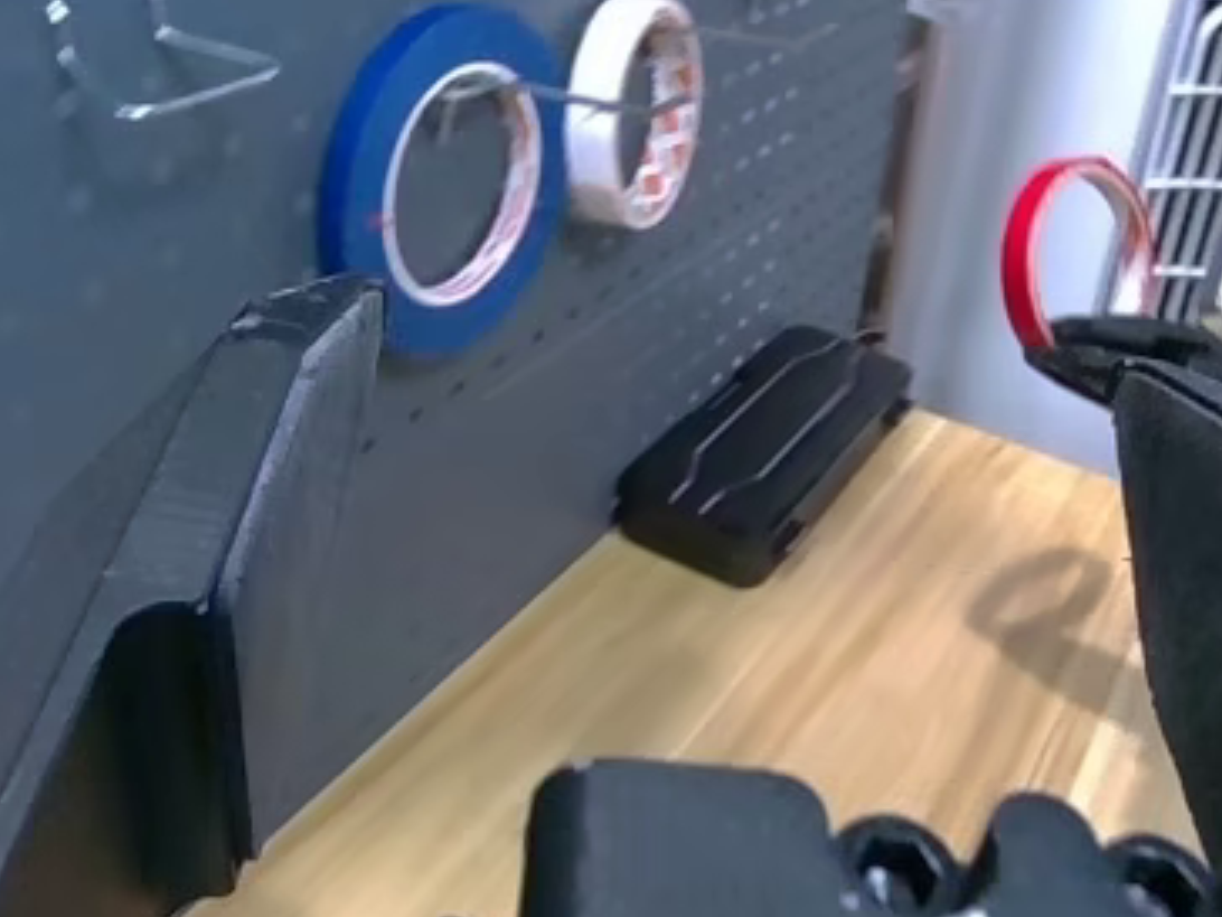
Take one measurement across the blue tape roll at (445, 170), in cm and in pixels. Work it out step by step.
Actual span ≈ 11.2 cm
Endpoints: (415, 354), (473, 6)
Span in the image = sqrt((473 - 415)^2 + (354 - 6)^2) = 353 px
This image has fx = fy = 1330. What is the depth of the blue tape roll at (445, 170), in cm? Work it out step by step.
Depth = focal length * actual span / span in the image = 1330 * 11.2 / 353 = 42.2 cm
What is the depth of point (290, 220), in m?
0.370
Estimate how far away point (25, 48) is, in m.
0.292
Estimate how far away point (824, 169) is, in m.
0.712
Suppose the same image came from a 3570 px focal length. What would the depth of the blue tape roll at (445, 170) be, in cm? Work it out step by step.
Depth = focal length * actual span / span in the image = 3570 * 11.2 / 353 = 113.3 cm
